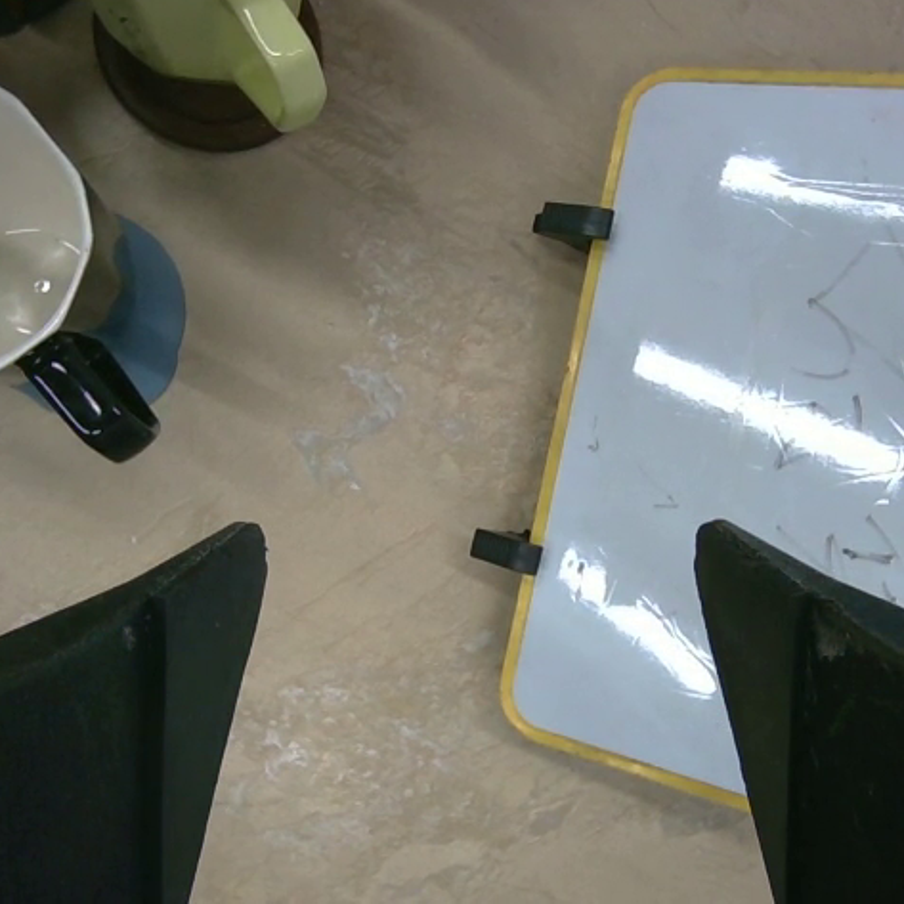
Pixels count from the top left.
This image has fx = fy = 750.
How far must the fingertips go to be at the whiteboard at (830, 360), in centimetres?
The separation between the fingertips and the whiteboard at (830, 360) measures 21.0 centimetres.
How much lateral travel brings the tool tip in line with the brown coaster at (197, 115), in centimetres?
In the left-right direction, the brown coaster at (197, 115) is displaced from the claw by 11.7 centimetres to the left.
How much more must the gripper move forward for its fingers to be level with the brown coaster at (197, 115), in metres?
The remaining forward travel before the fingers are even with the brown coaster at (197, 115) is 0.221 metres.
